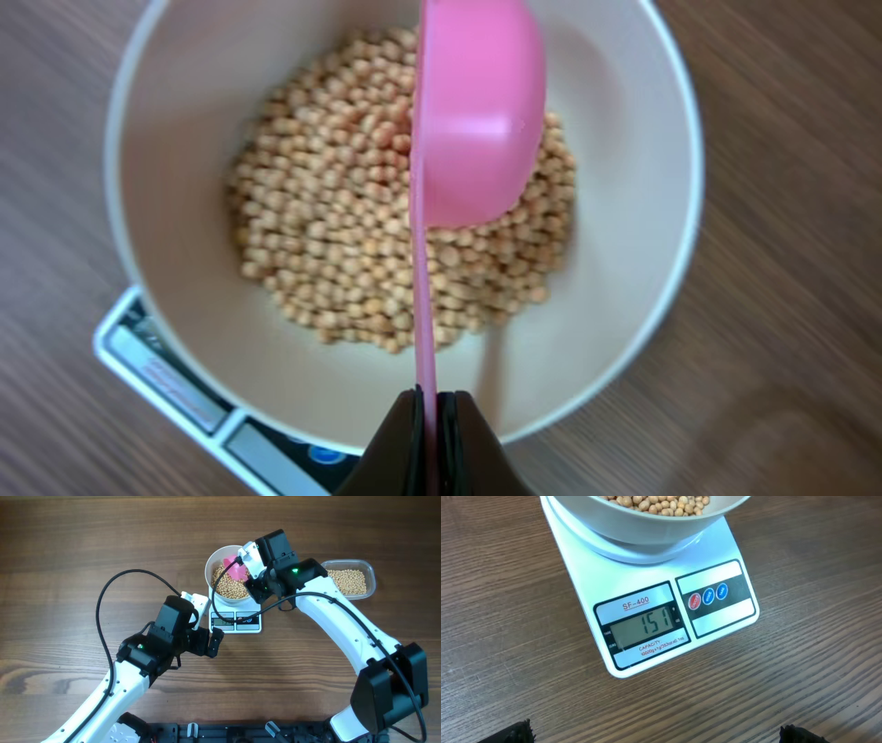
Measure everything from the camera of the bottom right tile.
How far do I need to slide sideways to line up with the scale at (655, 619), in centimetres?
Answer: left 0.7 centimetres
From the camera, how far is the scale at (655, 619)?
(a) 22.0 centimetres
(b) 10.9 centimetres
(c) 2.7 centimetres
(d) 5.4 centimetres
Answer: (a) 22.0 centimetres
